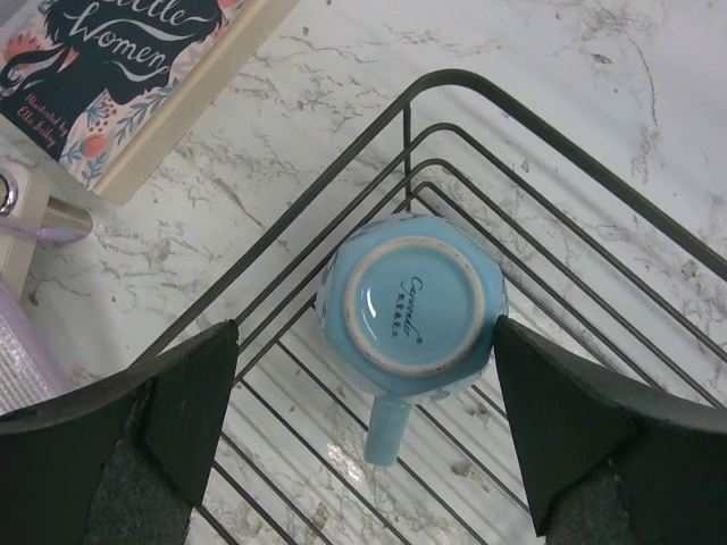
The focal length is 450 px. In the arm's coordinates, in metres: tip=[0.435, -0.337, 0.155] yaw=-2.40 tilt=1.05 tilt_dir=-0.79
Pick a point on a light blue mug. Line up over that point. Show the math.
Light blue mug: at (412, 298)
Going straight down, the gripper lands at: (365, 329)
Offset right in the image ~ 0.016 m
Offset up in the image ~ 0.010 m
Image right, in the arm's axes = (cos(yaw), sin(yaw)) = (cos(-2.40), sin(-2.40)) = (-0.737, -0.675)
Image up, in the arm's axes = (-sin(yaw), cos(yaw)) = (0.675, -0.737)
Move = offset right * image right + offset up * image up = 0.016 * (-0.737, -0.675) + 0.010 * (0.675, -0.737) = (-0.005, -0.018) m
Goal = tip + move = (0.435, -0.337) + (-0.005, -0.018) = (0.430, -0.355) m
Length of the move = sqrt((-0.005)**2 + (-0.018)**2) = 0.019 m
Lined up before the move (within 0.02 m)? 0.019 < 0.02, so yes
